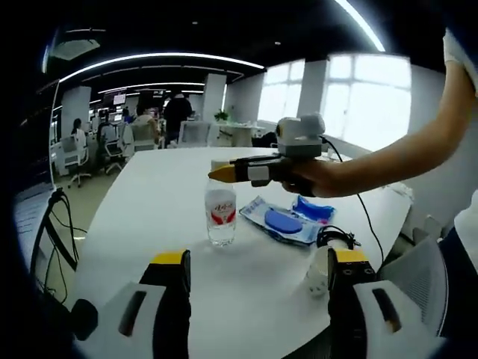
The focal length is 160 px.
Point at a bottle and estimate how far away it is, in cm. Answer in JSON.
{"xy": [219, 197], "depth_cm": 26.2}
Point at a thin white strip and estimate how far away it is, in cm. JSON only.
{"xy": [243, 63], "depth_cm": 348.9}
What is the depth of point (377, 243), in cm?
35.8
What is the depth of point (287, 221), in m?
0.411
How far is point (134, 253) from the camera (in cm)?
23.5
